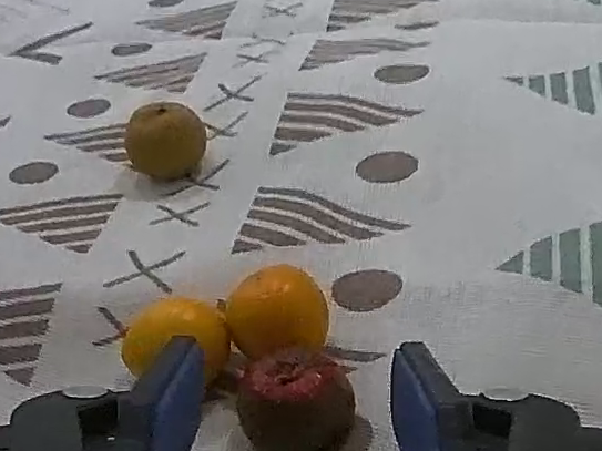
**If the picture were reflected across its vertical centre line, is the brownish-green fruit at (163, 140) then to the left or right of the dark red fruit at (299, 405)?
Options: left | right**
right

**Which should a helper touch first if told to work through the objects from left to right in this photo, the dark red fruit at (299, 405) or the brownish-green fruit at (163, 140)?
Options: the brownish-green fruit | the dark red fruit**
the brownish-green fruit

